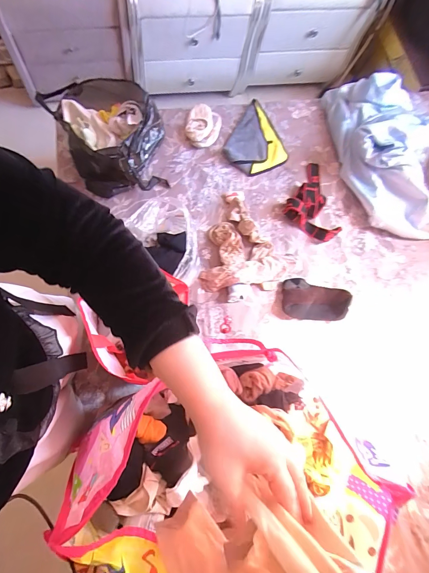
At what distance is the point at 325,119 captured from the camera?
1.134m

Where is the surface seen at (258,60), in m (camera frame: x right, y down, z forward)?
(0.184, -1.012, 1.431)

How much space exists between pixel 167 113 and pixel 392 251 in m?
0.868

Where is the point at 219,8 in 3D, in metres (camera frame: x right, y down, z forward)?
(0.011, -1.054, 1.203)

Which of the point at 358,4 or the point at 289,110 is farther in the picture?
the point at 358,4

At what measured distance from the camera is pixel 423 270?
104.8 cm

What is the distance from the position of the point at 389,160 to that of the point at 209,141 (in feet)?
1.826

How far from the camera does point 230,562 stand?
0.327 m

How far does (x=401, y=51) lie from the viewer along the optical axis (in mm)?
1354

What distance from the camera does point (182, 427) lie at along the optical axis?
1.995ft

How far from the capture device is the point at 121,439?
17.53 inches

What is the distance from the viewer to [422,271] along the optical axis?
3.442ft

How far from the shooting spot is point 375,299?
0.997 m

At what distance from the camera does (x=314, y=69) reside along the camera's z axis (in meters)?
1.529

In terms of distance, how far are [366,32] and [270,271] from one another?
1.235m

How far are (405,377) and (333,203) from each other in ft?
1.884

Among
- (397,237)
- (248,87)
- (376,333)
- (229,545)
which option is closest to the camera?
(229,545)

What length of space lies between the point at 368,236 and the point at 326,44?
97.6cm

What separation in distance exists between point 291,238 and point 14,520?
1401mm

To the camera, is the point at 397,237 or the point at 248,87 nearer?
the point at 397,237

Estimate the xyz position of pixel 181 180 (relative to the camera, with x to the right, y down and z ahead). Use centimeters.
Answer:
(-11.2, -34.1, 99.5)

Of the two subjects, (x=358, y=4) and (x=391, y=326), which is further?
(x=358, y=4)

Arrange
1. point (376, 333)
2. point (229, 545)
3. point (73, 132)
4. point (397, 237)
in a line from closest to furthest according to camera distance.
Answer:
point (229, 545)
point (73, 132)
point (376, 333)
point (397, 237)
